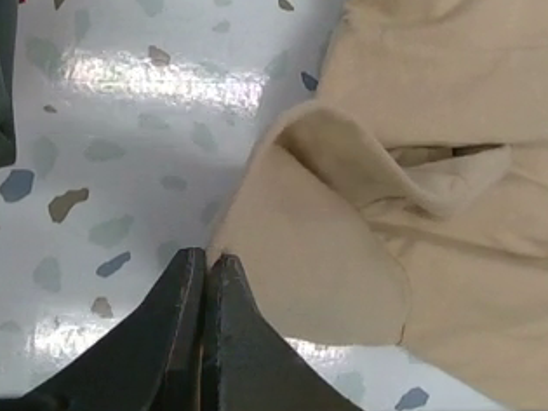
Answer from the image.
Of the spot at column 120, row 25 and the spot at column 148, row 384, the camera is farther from the spot at column 120, row 25.
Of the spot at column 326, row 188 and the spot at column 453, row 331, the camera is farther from the spot at column 453, row 331.
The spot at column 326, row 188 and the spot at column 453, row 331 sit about 11.3 centimetres from each other.
